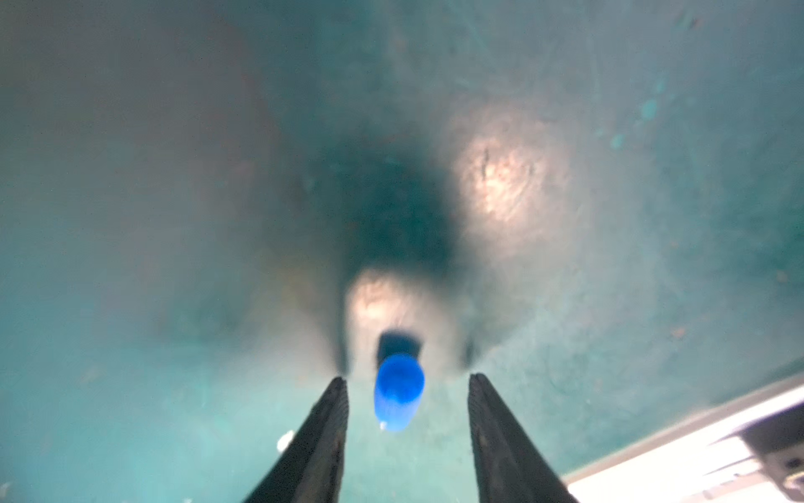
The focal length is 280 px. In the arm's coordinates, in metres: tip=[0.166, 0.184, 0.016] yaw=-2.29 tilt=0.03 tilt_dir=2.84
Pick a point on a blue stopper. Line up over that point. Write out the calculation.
Blue stopper: at (400, 376)
Spot straight below the gripper: (404, 396)
Error right in the image ≈ -0.002 m
Error up in the image ≈ 0.008 m
Image right, in the arm's axes = (cos(yaw), sin(yaw)) = (cos(-2.29), sin(-2.29)) = (-0.659, -0.752)
Image up, in the arm's axes = (-sin(yaw), cos(yaw)) = (0.752, -0.659)
Move = error right × image right + error up × image up = -0.002 × (-0.659, -0.752) + 0.008 × (0.752, -0.659) = (0.007, -0.004) m
Goal = tip + move = (0.166, 0.184) + (0.007, -0.004) = (0.173, 0.180) m
Distance to move = √(0.007² + (-0.004)²) = 0.008 m
Lined up before moving (within 0.02 m)? 0.008 < 0.02, so yes
